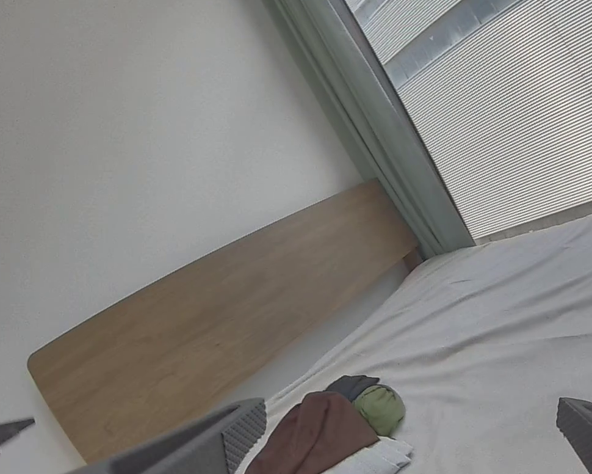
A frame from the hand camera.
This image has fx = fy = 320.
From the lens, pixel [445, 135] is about 1239 mm away.
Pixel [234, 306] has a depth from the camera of 1044 mm.
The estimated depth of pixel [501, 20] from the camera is 864 mm.
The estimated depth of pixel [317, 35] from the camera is 1371 mm.
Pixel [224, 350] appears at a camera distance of 983 mm.
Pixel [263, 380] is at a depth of 1031 mm.
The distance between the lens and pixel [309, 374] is 938 mm.
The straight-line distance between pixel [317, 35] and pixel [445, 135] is 767 mm.
